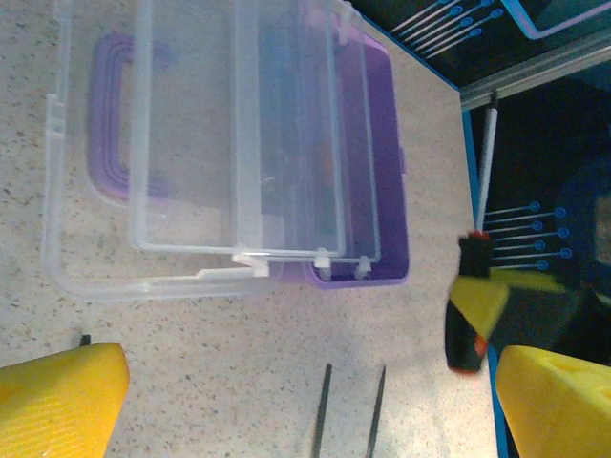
**What's the spacing between the jaw tips and the purple handle @ x=109, y=176?
(1) 5 cm (2) 23 cm (3) 11 cm (4) 2 cm**
2

